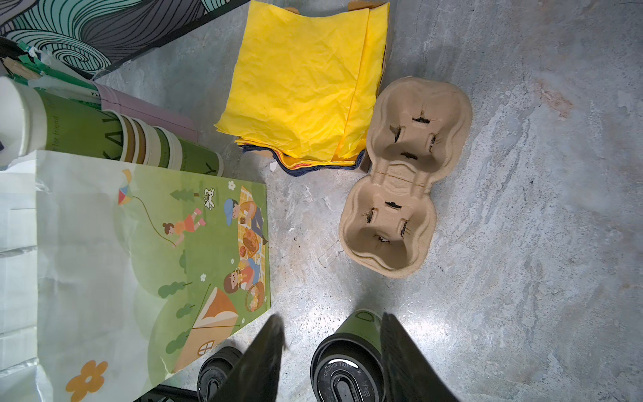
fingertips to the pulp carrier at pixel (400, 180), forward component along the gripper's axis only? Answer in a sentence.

Along the gripper's pointing direction, the pulp carrier at pixel (400, 180) lies ahead of the fingertips by 7.2in.

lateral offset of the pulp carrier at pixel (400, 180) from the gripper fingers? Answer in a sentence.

The left/right displacement of the pulp carrier at pixel (400, 180) relative to the tool tip is 3.2in to the right.

